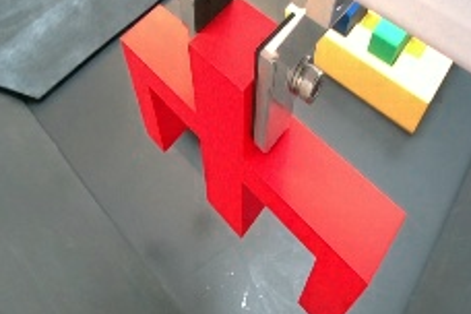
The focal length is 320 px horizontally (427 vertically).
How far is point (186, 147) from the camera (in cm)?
47.1
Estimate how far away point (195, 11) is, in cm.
12.7
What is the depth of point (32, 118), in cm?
49.1
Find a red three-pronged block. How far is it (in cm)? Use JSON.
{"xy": [203, 83], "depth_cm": 13.8}
